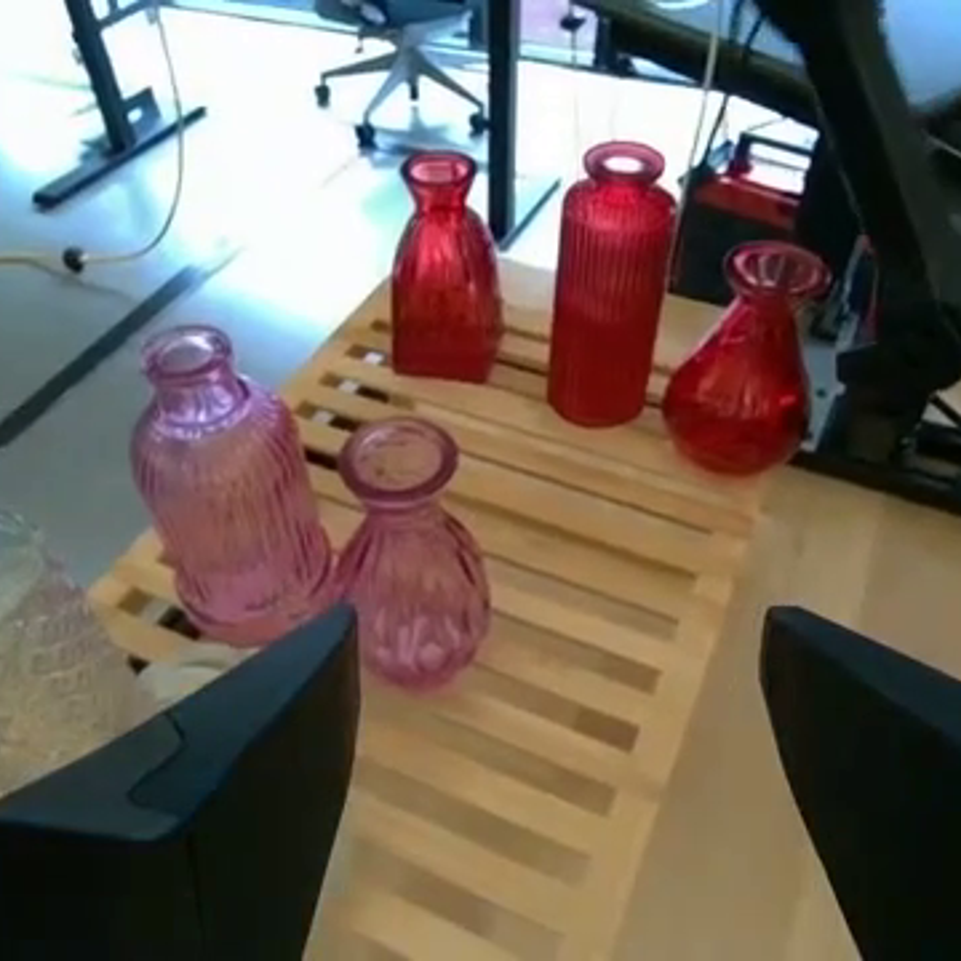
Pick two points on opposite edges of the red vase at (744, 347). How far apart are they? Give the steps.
Physical span ≈ 10.5 cm
Edge pixels: (726, 470), (760, 243)
Span in pixels = √((760 - 726)² + (470 - 243)²) = 230 px
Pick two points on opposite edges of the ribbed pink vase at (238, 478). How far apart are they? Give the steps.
Physical span ≈ 5.6 cm
Edge pixels: (150, 511), (300, 455)
Span in pixels = √((300 - 150)² + (511 - 455)²) = 160 px
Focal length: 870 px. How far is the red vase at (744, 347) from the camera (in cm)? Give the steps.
Distance = focal length · physical span / span in pixels = 870 · 10.5 / 230 = 39.7 cm
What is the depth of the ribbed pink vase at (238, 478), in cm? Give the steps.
Distance = focal length · physical span / span in pixels = 870 · 5.6 / 160 = 30.4 cm
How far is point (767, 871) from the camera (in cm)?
45.1
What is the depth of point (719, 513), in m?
0.400
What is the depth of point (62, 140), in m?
2.942
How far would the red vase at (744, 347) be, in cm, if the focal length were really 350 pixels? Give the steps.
Distance = focal length · physical span / span in pixels = 350 · 10.5 / 230 = 16.0 cm
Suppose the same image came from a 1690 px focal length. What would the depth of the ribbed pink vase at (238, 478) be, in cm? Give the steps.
Distance = focal length · physical span / span in pixels = 1690 · 5.6 / 160 = 59.1 cm
